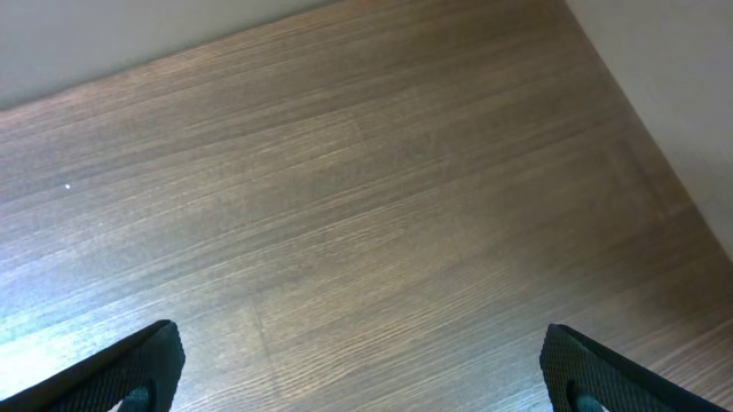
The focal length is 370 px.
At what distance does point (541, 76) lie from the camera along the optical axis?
44.4cm

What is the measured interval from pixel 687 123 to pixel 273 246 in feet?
1.492

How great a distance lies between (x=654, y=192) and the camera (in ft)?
1.368

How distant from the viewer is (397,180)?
39.9cm

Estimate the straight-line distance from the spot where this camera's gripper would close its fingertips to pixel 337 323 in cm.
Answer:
27.8

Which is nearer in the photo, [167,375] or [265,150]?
[167,375]

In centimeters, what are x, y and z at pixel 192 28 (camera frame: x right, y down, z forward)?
(-18.3, -19.0, 39.7)

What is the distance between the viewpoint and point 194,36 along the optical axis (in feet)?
1.341

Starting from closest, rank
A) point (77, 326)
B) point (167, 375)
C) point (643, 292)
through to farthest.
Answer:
1. point (167, 375)
2. point (77, 326)
3. point (643, 292)

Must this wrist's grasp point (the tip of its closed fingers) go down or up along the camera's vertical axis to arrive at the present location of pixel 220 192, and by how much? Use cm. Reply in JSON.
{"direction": "up", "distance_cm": 4.7}

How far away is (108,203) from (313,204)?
0.675ft

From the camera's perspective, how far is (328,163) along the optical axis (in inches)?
15.68

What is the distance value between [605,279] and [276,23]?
1.522ft

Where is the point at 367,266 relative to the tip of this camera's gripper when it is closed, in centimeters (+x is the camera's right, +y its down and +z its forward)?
(0.4, 2.7, 28.0)

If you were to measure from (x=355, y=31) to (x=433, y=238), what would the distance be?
0.260 meters

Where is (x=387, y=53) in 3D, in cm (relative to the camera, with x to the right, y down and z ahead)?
(2.9, -17.8, 43.6)

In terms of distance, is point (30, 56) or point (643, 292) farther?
point (643, 292)

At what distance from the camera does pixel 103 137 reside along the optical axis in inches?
15.21

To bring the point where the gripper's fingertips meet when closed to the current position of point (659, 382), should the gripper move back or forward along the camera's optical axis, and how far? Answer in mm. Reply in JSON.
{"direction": "back", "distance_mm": 31}

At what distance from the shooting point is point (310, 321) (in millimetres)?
358

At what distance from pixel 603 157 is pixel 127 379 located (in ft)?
1.588

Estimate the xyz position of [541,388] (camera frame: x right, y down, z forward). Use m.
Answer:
(0.173, 0.179, 0.357)

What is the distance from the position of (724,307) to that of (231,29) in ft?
2.021

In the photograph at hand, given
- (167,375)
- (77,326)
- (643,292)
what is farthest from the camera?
(643,292)

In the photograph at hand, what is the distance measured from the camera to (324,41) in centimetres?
43.4

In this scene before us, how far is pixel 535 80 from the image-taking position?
0.442 metres

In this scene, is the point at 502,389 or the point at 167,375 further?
the point at 502,389
